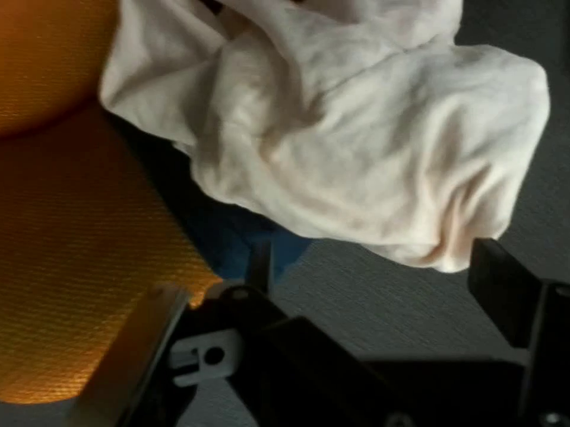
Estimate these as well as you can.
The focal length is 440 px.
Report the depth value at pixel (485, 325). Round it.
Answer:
142 centimetres
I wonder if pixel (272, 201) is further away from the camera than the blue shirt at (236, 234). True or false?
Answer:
False
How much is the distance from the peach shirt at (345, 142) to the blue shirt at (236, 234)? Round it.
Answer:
11 centimetres
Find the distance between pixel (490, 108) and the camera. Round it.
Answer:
21 centimetres
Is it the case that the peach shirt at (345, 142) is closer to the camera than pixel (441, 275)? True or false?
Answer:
True
